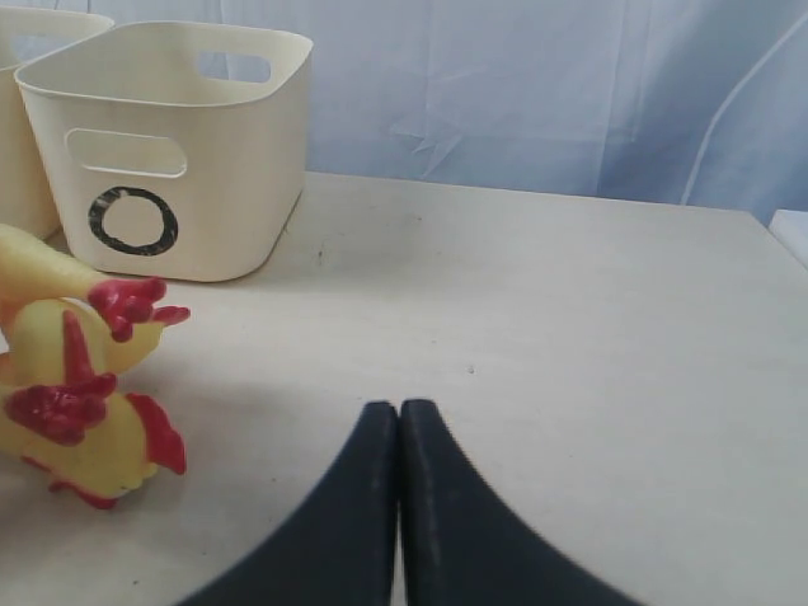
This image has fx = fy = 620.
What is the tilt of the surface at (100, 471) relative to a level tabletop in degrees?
78

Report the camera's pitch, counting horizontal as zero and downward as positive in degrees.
35

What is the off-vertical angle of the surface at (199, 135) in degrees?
8

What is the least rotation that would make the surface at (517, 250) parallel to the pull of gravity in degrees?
90

